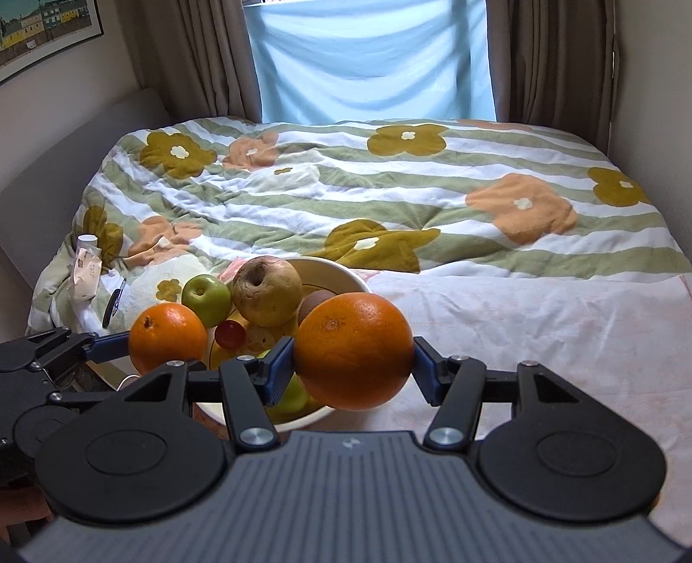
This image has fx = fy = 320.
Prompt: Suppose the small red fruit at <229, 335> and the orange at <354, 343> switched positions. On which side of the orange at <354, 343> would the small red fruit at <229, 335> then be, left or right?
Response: Right

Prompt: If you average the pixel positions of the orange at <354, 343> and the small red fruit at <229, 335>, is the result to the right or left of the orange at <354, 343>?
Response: Left

